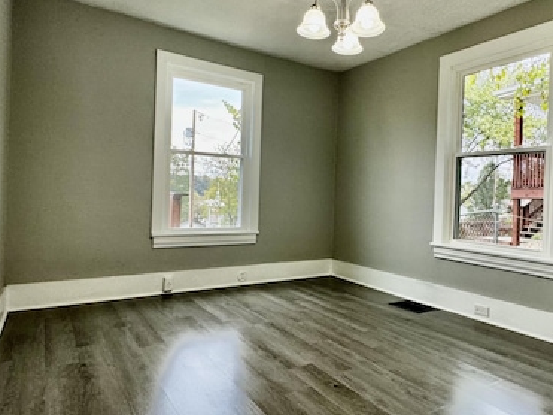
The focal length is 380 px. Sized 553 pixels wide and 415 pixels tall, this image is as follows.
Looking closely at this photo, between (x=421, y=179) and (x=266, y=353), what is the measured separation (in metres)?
2.37

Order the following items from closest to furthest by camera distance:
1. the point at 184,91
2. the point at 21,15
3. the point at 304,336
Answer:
the point at 304,336, the point at 21,15, the point at 184,91

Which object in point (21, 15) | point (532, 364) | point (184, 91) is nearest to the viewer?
point (532, 364)

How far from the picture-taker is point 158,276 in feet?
13.1

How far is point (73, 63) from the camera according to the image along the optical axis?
357 cm

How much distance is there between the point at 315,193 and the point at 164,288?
2.11 meters

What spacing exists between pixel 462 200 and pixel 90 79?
3638mm

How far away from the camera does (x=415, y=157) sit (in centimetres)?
386

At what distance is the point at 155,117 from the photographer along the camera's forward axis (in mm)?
3883

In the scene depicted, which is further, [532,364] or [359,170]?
[359,170]

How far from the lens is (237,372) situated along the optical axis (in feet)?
7.44

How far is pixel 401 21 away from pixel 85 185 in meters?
3.26

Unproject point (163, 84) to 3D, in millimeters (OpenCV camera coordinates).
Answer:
(-1093, -1231, 3896)

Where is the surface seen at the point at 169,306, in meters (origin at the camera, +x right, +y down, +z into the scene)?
(-0.94, 0.89, 3.57)

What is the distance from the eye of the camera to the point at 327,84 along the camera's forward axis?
192 inches

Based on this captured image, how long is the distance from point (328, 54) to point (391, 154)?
53.7 inches

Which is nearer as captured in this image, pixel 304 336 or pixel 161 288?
pixel 304 336

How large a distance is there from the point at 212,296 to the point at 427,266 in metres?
2.19

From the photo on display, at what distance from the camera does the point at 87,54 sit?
3614mm

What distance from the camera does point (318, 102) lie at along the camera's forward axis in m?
4.82

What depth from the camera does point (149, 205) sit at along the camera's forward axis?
3.93 meters

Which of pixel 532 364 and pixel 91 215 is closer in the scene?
pixel 532 364

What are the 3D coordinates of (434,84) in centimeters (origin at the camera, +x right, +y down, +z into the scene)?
(161, -124, 362)
